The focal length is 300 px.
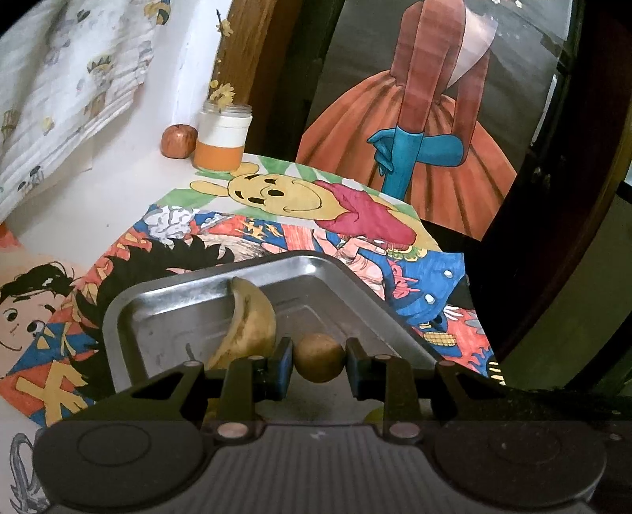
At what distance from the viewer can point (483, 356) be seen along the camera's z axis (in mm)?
239

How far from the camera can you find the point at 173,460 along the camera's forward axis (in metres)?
0.045

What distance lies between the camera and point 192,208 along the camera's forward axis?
1.014 ft

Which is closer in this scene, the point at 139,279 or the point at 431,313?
the point at 139,279

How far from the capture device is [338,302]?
24.6 cm

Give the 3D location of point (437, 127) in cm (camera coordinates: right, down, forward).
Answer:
(29.8, -36.7, 62.5)

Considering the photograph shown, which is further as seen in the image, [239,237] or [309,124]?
[309,124]

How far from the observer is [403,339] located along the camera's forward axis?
0.215 metres

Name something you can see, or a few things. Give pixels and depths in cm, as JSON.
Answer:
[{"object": "banana", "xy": [253, 320], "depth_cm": 17.0}, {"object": "small brown fruit", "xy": [318, 357], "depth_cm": 13.5}, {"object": "metal tray", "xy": [158, 312], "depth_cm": 18.4}]

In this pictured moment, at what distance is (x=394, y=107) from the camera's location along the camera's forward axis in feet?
2.002

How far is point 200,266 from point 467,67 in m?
0.744

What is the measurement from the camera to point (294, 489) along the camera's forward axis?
0.042m

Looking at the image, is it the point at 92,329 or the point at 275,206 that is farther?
the point at 275,206

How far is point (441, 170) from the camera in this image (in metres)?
0.690

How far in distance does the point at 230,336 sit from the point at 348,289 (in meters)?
0.122

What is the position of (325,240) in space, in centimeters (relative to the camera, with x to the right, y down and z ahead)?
(0.7, -3.5, 30.8)

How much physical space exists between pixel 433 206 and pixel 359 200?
390 mm

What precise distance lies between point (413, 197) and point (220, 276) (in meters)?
0.656
